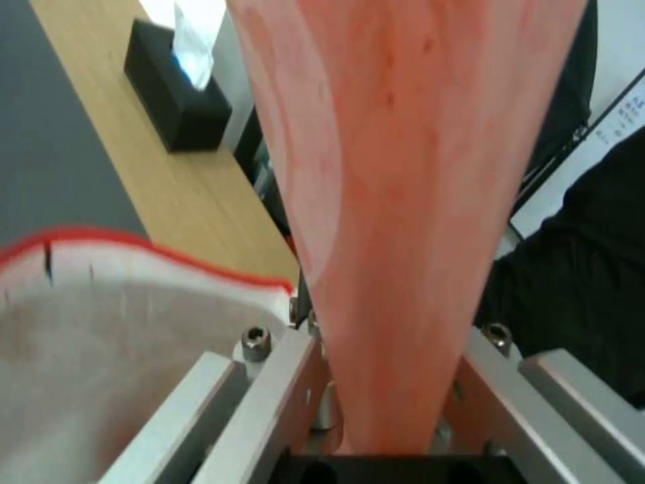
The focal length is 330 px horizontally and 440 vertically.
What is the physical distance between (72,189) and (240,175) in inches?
12.90

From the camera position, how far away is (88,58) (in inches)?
25.70

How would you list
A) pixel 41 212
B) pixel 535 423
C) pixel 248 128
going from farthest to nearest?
pixel 248 128
pixel 41 212
pixel 535 423

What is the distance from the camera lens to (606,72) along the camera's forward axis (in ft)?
5.953

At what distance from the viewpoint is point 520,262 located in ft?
2.328

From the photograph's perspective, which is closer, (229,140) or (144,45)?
(144,45)

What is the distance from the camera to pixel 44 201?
0.468 meters

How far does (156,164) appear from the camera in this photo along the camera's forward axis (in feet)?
2.047

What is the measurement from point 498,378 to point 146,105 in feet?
2.485

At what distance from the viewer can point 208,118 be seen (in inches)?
26.35

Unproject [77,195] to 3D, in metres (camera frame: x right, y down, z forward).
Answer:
(-0.380, -0.053, 0.500)

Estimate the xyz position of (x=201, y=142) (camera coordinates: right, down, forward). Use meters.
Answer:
(-0.260, -0.160, 0.699)

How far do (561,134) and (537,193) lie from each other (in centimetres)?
74.4

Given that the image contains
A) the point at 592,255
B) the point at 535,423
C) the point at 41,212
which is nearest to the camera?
the point at 535,423

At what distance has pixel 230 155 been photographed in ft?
2.527

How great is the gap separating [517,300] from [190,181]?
2.271 feet

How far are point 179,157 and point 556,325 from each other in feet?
2.533

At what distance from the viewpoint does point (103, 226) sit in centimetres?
49.9

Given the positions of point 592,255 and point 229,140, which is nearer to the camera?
point 592,255

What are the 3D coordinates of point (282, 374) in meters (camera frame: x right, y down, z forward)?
(-0.010, 0.024, 0.077)

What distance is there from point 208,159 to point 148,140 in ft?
0.397

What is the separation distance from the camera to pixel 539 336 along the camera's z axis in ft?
2.028

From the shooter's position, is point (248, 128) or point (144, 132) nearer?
point (144, 132)
